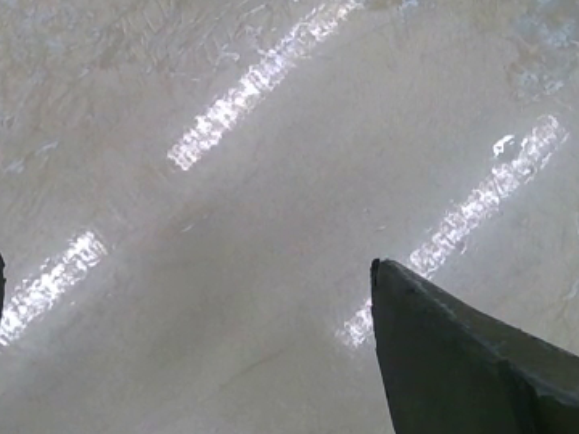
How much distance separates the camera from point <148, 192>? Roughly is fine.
Roughly 0.28 m.
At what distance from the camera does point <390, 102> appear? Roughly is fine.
Roughly 0.30 m.
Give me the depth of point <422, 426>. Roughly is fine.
Roughly 0.12 m.
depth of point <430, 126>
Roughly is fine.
Roughly 0.30 m.
